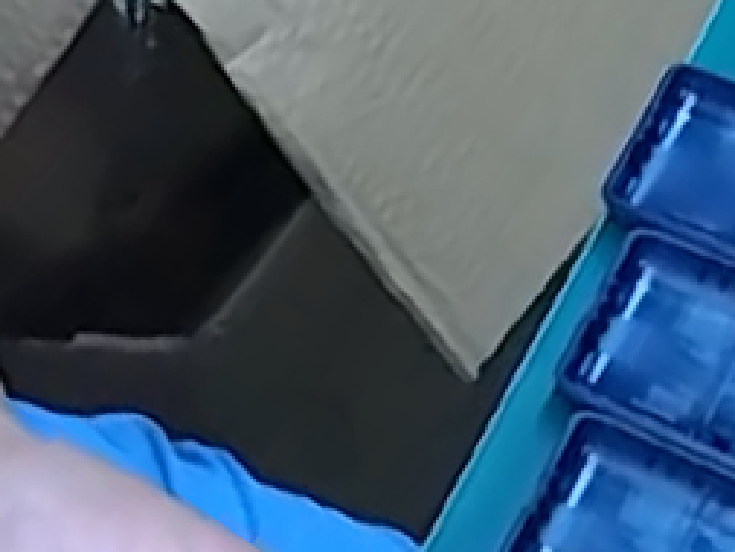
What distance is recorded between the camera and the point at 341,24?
1.724 feet

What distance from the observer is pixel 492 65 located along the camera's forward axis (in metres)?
0.571

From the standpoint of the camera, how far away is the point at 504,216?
0.575 meters

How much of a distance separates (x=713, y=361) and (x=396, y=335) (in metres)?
0.390

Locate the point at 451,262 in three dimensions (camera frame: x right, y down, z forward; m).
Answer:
(0.029, -0.004, 0.560)

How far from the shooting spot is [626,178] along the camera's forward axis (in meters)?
0.384

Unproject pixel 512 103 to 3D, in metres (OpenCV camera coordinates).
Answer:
(0.052, -0.061, 0.579)

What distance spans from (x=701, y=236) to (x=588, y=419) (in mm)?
51

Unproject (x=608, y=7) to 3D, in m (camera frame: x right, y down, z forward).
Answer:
(0.090, -0.100, 0.604)

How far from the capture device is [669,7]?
61.7 cm

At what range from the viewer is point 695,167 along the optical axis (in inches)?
15.14

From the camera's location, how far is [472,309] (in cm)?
56.7

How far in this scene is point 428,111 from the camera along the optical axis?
55.5 cm

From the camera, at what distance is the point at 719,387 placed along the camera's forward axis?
0.358 meters
